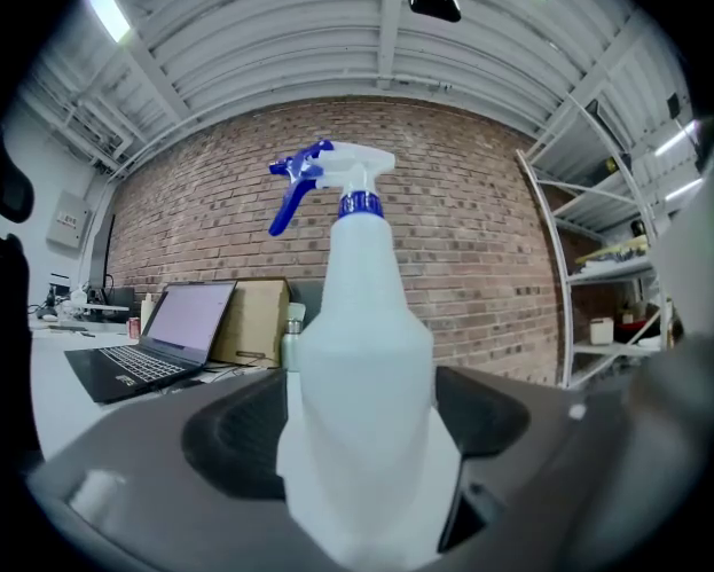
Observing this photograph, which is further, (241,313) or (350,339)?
(241,313)

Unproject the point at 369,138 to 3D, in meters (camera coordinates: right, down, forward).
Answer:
(0.070, -0.857, 0.817)

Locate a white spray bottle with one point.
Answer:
(365, 379)

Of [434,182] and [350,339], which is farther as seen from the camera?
[434,182]

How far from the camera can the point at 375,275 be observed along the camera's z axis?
0.088m

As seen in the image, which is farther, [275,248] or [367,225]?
[275,248]

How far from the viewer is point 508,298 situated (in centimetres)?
68.4

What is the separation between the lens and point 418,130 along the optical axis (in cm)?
83.9

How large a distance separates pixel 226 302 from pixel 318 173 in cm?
46.4

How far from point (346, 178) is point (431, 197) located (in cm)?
82.2

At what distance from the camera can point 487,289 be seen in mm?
690

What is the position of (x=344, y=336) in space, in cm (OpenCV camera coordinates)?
(-0.5, 2.1, 7.1)

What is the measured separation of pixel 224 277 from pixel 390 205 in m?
0.844

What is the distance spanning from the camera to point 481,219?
74.5 cm

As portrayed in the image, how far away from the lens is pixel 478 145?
33.03 inches

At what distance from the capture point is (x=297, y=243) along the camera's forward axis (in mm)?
717

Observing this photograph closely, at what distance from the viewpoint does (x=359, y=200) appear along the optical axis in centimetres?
10.7

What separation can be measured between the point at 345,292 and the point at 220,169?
1332mm
